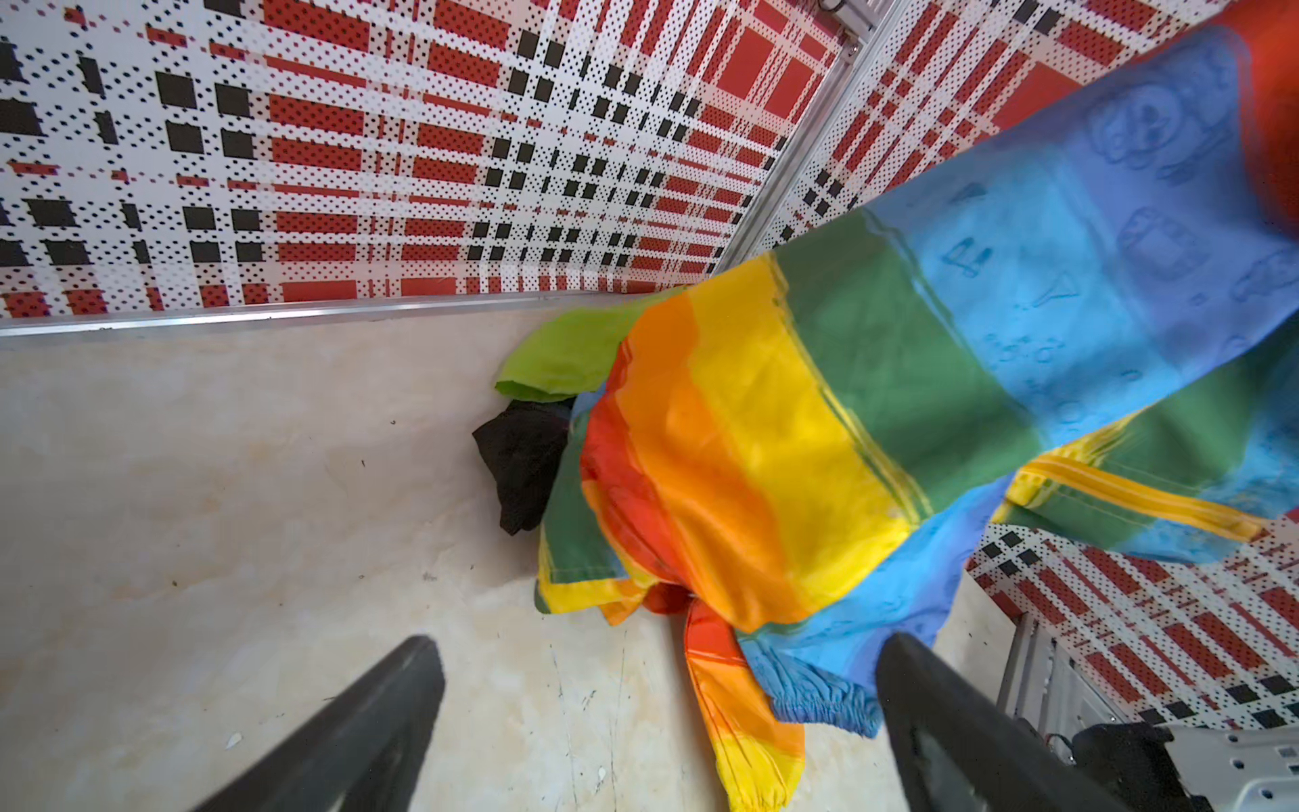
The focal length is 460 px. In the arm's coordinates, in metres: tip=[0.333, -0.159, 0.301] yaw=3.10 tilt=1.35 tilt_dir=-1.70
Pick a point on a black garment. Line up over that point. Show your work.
Black garment: at (521, 441)
Spot straight below the gripper: below the picture
Gap right in the picture ≈ -0.037 m
Gap up in the picture ≈ 0.260 m
Picture right, in the arm's axes = (cos(yaw), sin(yaw)) = (cos(3.10), sin(3.10)) = (-0.999, 0.042)
Picture up, in the arm's axes = (-sin(yaw), cos(yaw)) = (-0.042, -0.999)
Move = gap right · picture right + gap up · picture up = -0.037 · (-0.999, 0.042) + 0.260 · (-0.042, -0.999) = (0.026, -0.261) m
New position = tip + move = (0.333, -0.159) + (0.026, -0.261) = (0.359, -0.420) m
Distance to move = √(0.026² + (-0.261)²) = 0.262 m
Lined up before moving (within 0.02 m)? 0.262 ≥ 0.02, so no
